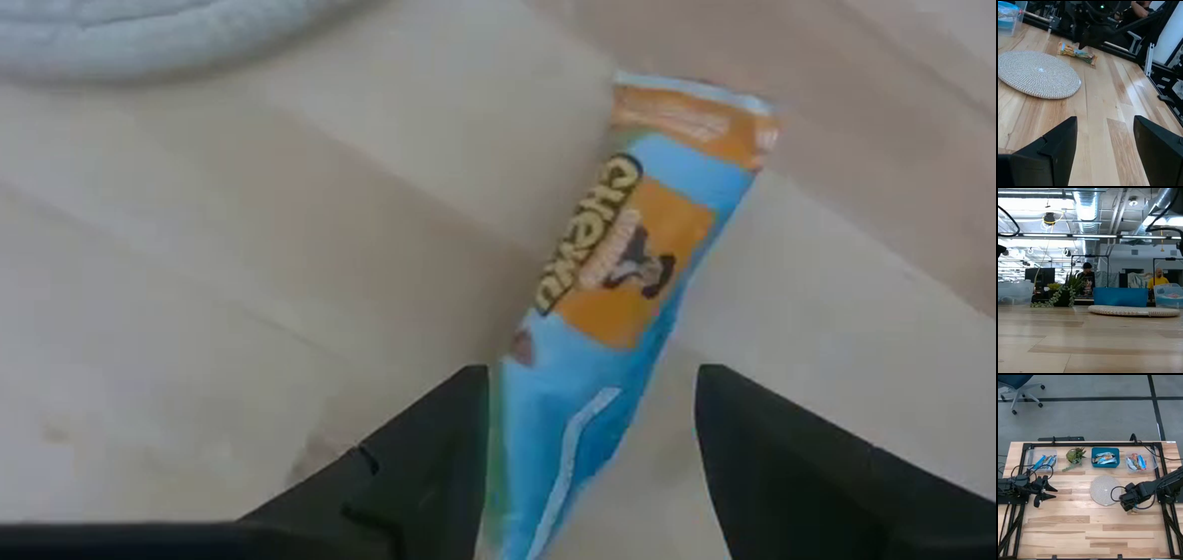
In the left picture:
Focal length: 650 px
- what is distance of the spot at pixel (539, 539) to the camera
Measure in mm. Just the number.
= 133
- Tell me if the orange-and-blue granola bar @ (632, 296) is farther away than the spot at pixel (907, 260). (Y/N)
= N
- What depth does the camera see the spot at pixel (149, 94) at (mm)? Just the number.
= 137
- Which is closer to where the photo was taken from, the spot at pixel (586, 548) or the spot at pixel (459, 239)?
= spot at pixel (459, 239)
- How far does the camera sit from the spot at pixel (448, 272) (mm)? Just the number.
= 147
